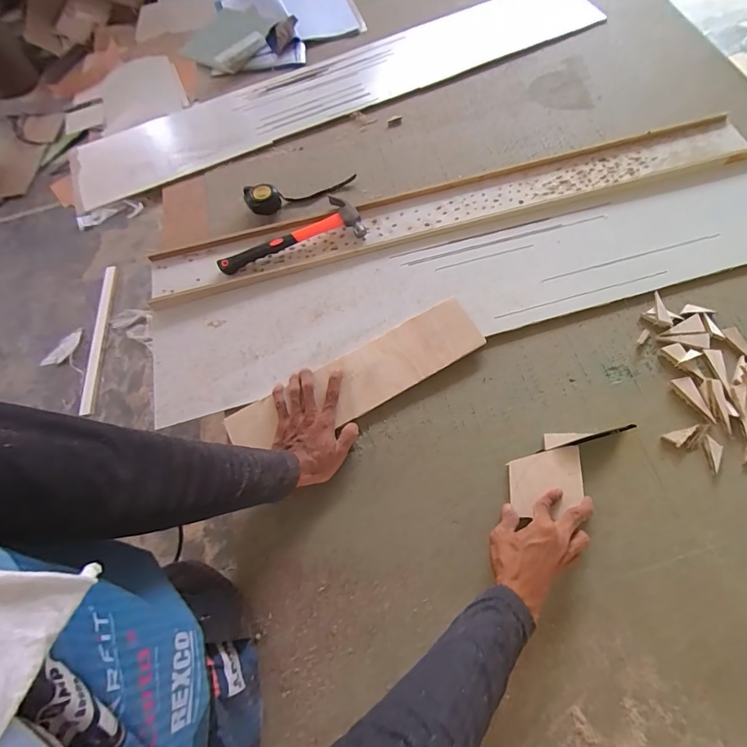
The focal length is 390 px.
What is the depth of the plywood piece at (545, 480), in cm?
55.1
